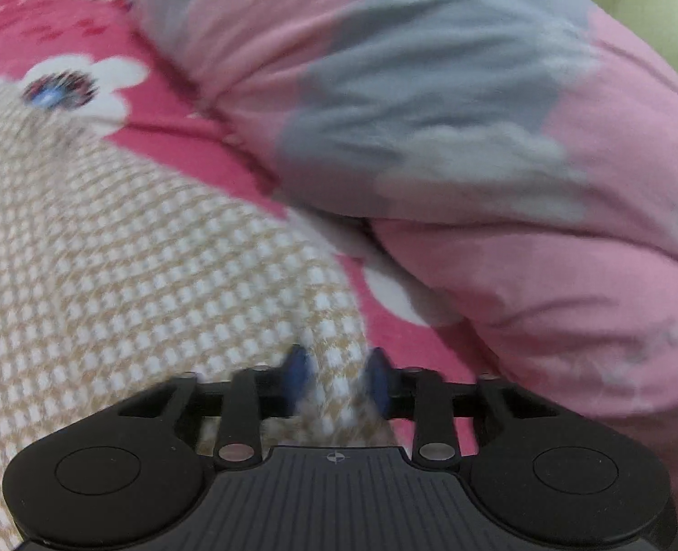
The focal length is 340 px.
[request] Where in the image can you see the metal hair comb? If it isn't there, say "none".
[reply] none
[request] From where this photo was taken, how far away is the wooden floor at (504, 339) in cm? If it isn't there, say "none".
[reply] none
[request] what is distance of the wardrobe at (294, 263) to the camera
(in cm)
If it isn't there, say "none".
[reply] none
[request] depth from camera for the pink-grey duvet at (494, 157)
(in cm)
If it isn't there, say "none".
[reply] 14.6cm
